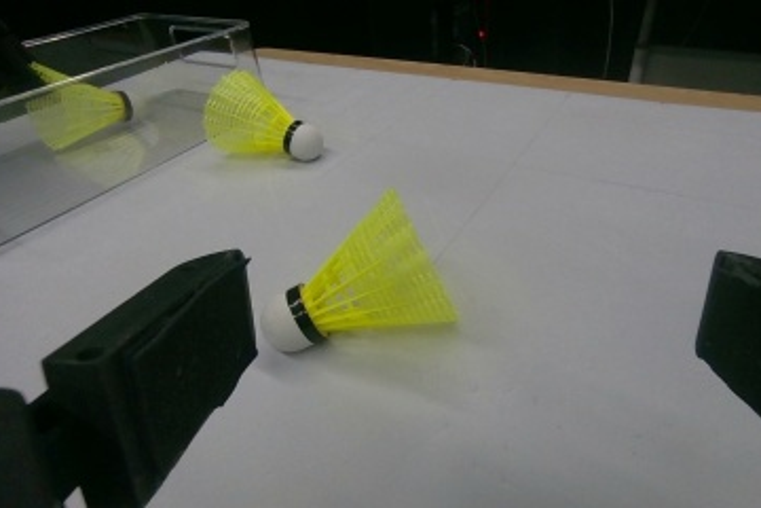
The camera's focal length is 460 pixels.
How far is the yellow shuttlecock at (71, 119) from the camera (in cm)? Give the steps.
Real size ≈ 4.3 cm
Endpoints: (62, 147), (84, 83)
Size in pixels = √((84 − 62)² + (147 − 83)²) = 68 px
Depth = focal length × real size ÷ size in pixels = 460 × 4.3 ÷ 68 = 29.1 cm
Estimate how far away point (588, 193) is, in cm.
29.0
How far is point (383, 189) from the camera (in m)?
0.306
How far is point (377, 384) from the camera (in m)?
0.188
